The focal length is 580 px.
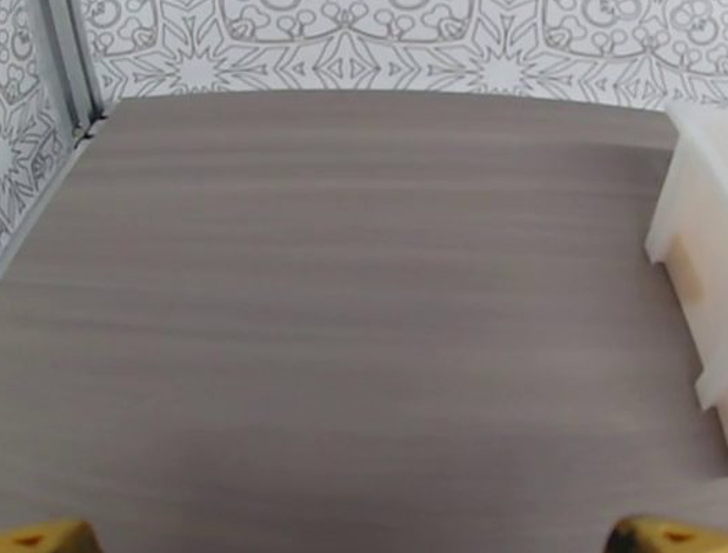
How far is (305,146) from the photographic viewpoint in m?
0.357

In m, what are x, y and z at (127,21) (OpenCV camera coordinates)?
(-0.190, -0.208, 0.404)

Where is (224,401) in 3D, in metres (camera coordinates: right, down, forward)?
(-0.056, 0.051, 0.225)

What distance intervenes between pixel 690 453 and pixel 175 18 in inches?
17.46

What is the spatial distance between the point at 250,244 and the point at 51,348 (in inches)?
4.51

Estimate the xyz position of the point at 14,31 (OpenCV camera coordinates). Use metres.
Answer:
(-0.268, -0.192, 0.351)

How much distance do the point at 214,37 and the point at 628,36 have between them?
328 mm

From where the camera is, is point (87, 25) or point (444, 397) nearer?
point (444, 397)

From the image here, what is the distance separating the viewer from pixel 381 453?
0.208 m

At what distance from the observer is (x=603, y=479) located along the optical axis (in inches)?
7.68

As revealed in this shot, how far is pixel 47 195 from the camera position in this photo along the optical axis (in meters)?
0.331

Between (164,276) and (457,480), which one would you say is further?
(164,276)

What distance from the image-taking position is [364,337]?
0.248 meters

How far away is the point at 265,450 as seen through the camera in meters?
0.209

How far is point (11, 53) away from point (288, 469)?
0.376 meters

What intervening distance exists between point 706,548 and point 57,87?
50.5 centimetres

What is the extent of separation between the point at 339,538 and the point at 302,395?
6.3cm

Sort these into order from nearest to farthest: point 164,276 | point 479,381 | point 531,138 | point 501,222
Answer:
1. point 479,381
2. point 164,276
3. point 501,222
4. point 531,138

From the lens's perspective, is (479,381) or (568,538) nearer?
(568,538)

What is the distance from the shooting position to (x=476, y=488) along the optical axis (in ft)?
0.645

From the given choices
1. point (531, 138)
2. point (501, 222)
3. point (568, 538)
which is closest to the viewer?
point (568, 538)

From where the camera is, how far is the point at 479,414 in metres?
0.219

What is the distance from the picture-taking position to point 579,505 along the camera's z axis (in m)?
0.188
